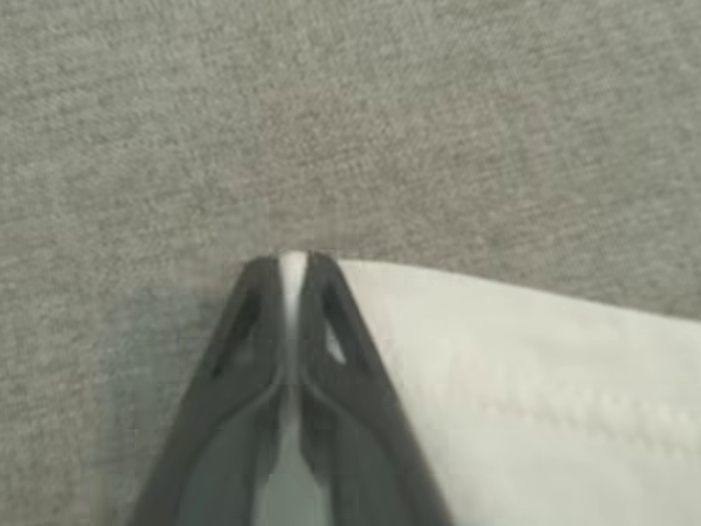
The estimated depth of the spot at (14, 232) from the camera is 9.2 centimeters.
The z-distance from the camera to the spot at (607, 446) is 9.3 centimeters.
Measured in 3D, the distance from the spot at (117, 225) to the spot at (90, 424) is 2.7 centimeters.
The depth of the spot at (623, 452) is 9.3 centimeters.
The vector from the spot at (607, 446) to the spot at (623, 452) has a length of 0.2 centimeters.
Measured in 3D, the distance from the spot at (14, 232) to the spot at (574, 525) is 8.4 centimeters.
